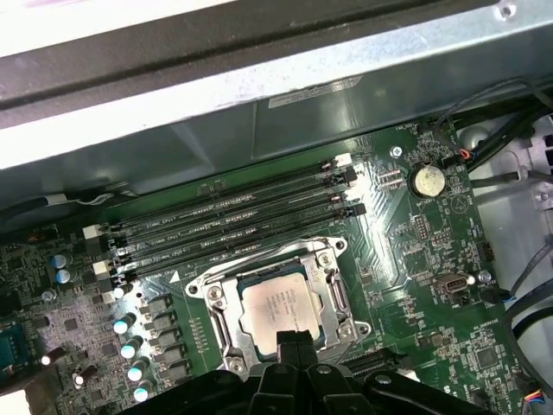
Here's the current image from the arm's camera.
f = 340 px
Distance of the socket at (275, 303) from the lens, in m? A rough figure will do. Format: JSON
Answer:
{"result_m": 0.20}
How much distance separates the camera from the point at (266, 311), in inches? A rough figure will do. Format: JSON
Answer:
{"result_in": 8}
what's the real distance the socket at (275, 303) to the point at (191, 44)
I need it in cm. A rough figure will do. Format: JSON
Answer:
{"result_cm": 17}
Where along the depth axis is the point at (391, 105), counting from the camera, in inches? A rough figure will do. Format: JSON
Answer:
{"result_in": 6}
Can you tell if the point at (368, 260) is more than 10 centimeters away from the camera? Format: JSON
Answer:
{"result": true}
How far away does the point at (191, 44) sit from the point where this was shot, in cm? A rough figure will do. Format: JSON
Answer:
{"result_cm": 6}
